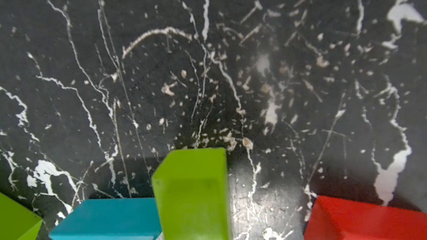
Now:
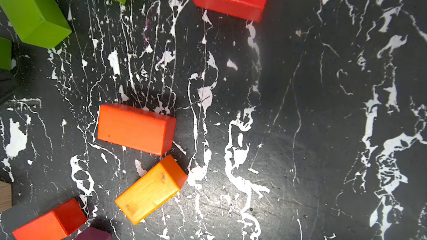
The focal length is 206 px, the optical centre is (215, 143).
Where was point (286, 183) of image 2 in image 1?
out of view
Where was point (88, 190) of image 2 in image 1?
out of view
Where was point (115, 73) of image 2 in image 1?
out of view
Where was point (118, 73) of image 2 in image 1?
out of view
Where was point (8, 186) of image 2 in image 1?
out of view
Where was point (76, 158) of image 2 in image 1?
out of view
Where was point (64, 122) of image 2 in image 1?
out of view
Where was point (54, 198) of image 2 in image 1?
out of view
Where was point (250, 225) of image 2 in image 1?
out of view
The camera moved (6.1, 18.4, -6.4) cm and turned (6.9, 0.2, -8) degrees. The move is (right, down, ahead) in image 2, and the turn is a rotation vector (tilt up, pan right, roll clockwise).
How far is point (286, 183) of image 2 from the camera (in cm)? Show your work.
Same point in image 1: out of view, so can't triangulate
Depth by eye ≈ 19.9 cm
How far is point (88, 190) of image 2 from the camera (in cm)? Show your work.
Same point in image 1: out of view, so can't triangulate
Depth by eye ≈ 22.7 cm
